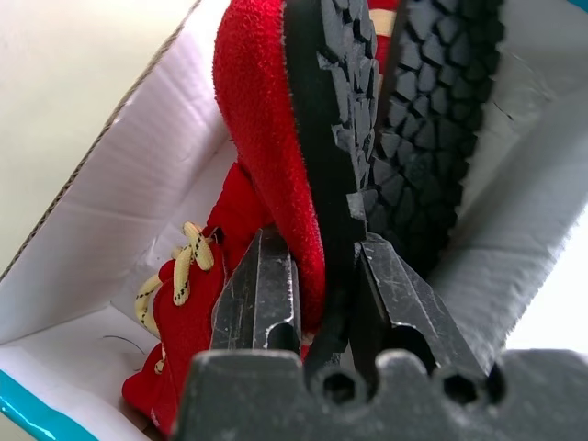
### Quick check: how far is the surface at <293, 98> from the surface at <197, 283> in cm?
Around 9.1 cm

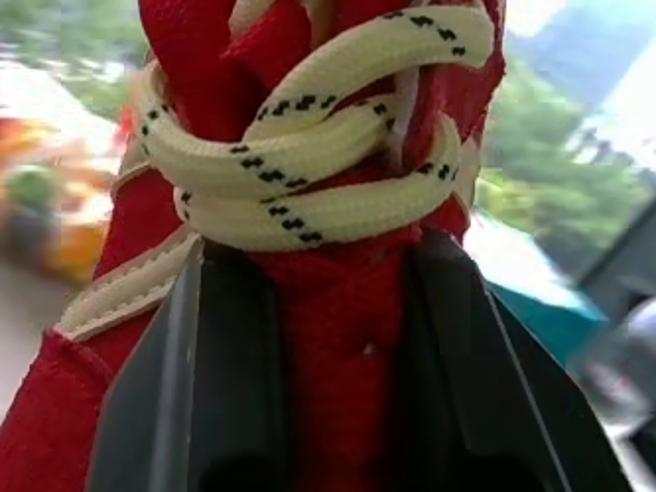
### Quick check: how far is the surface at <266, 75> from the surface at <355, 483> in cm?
Around 4.0 cm

